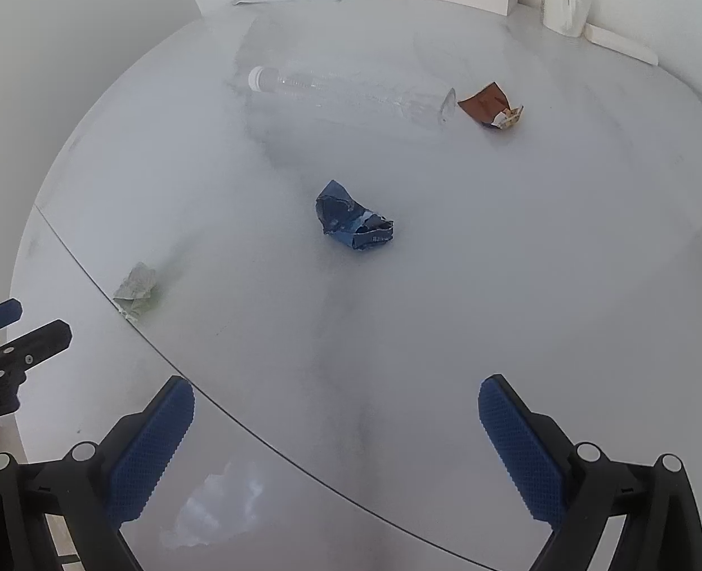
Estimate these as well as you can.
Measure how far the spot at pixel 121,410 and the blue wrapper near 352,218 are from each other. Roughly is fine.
0.25 m.
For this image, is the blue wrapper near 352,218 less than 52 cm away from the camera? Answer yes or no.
Yes.
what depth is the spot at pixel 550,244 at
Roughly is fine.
0.25 m.
